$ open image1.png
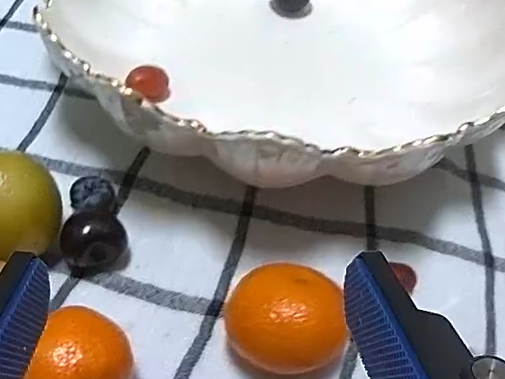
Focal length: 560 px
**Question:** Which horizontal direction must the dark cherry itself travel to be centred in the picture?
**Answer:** Right

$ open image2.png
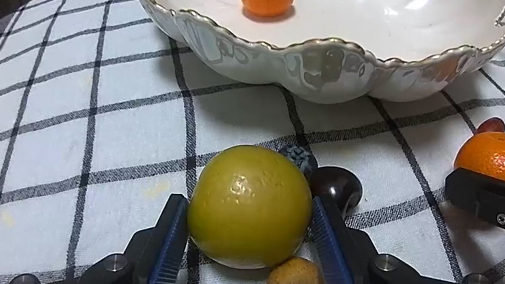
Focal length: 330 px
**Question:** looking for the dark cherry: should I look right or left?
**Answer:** Right

